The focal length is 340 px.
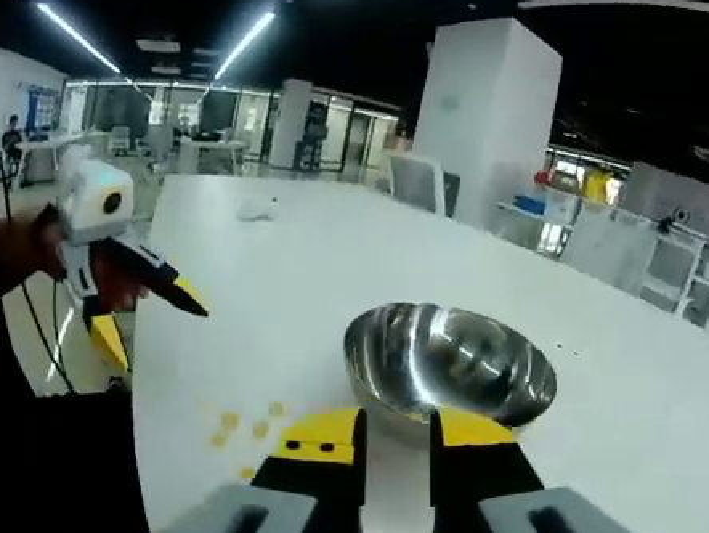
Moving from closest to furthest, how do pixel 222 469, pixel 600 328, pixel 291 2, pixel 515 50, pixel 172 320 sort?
pixel 222 469, pixel 172 320, pixel 600 328, pixel 515 50, pixel 291 2

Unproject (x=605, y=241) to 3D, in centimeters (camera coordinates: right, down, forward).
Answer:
(128.8, -11.5, 140.0)

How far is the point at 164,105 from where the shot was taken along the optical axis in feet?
18.663

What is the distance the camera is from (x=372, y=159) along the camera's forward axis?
6.230 metres

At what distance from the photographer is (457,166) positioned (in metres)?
3.085

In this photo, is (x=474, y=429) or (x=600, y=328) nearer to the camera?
(x=474, y=429)

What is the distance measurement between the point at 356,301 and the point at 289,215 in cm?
57.7

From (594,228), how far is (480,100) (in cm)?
190.8

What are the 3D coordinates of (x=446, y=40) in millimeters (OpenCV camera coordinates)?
(938, -2471, 3012)

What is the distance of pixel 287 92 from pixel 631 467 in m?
7.072

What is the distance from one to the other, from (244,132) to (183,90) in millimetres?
1735

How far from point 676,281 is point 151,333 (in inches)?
97.47

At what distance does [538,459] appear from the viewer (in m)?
0.262

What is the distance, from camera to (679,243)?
1.338 meters

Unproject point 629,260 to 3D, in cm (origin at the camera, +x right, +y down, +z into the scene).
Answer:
(132.1, -0.9, 124.6)

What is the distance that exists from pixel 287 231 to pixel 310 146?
623.0 cm

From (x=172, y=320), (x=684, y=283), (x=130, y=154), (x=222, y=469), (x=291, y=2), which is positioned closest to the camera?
(x=222, y=469)

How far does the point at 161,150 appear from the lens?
5.736m

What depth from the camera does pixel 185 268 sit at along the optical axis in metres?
0.573

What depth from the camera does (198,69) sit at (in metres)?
5.696

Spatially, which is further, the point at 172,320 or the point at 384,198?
the point at 384,198

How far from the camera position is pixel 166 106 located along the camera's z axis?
571.9 centimetres
